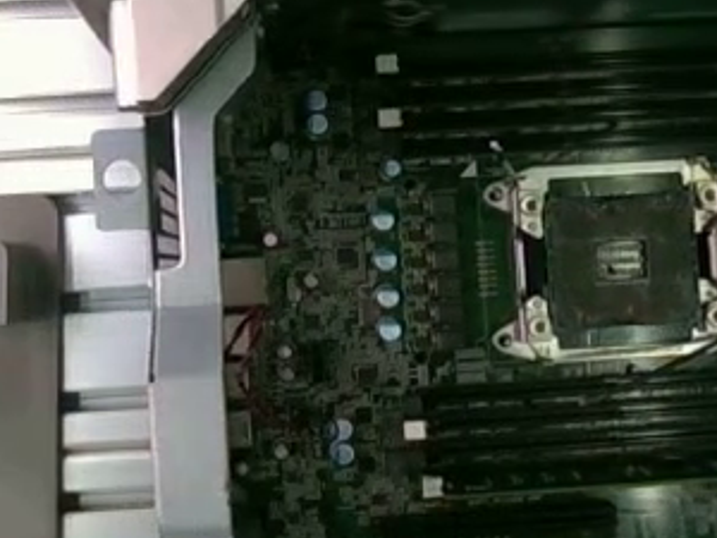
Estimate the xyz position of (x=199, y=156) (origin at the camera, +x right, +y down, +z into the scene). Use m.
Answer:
(-0.038, -0.027, 0.225)

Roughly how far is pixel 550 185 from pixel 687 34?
80 mm

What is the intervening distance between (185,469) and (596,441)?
0.21m

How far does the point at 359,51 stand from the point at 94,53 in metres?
0.11

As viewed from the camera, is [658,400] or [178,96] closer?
[178,96]

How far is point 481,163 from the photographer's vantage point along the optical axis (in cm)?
36.8

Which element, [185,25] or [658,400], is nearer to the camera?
[185,25]

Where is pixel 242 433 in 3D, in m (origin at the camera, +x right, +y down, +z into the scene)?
(-0.042, 0.060, 0.344)

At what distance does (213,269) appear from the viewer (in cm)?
22.5

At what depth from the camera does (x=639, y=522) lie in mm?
376

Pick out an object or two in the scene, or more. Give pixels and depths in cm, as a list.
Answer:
- socket (608,261): 37.2 cm

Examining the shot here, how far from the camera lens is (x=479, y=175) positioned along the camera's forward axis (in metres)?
0.37

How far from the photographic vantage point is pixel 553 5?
0.34 meters

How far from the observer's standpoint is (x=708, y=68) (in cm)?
37.6

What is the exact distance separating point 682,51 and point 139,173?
241 mm

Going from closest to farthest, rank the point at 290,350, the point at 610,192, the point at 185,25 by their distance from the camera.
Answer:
the point at 185,25 < the point at 290,350 < the point at 610,192

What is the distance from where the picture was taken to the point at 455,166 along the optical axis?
14.47 inches

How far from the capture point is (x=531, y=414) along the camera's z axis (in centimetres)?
36.9
